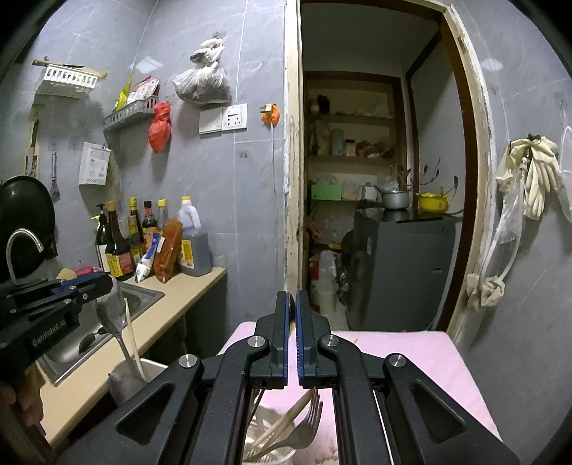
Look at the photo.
How much distance separates the camera from point (311, 100) (centimeters)? Tell me briefly.

Estimated at 170.6 cm.

Is distance camera to point (430, 83) smaller than 42 cm? Yes or no?

No

Relative to point (183, 302), how far back does point (351, 191) sit (centimeters)? Tell me briefly.

132.1 cm more distance.

What distance separates point (190, 138) from the camera (centimeters)? Answer in a sentence.

It's roughly 64.4 cm from the lens.

